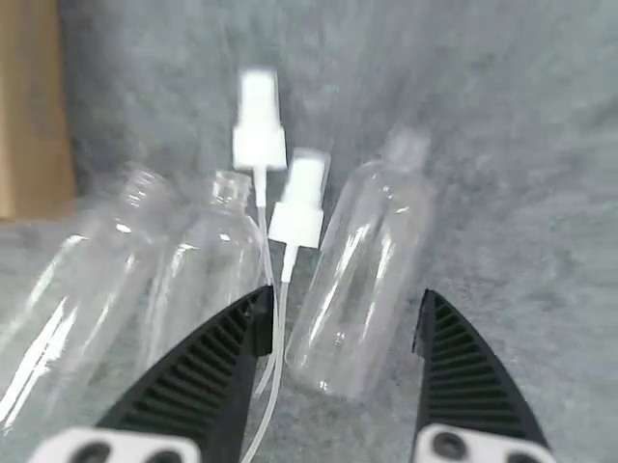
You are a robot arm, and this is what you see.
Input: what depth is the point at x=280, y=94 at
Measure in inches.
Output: 8.5 in.
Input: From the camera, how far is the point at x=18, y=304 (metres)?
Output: 0.203 m.
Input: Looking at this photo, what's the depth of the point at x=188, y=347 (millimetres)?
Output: 104 mm.
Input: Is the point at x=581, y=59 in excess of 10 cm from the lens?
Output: Yes.
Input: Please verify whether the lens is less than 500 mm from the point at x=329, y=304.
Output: Yes.
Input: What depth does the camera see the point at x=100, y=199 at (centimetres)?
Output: 20.8 cm.
